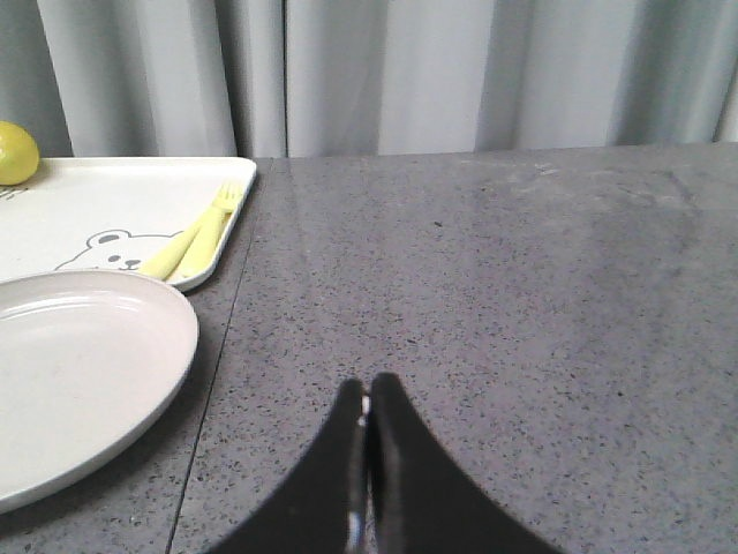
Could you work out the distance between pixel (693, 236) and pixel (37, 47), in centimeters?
70.9 cm
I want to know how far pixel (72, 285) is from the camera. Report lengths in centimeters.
40.4 cm
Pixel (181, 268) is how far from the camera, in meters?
0.443 m
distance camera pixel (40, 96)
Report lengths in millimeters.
671 mm
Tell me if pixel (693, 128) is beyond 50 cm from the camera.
yes
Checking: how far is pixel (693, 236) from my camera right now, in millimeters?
500 mm
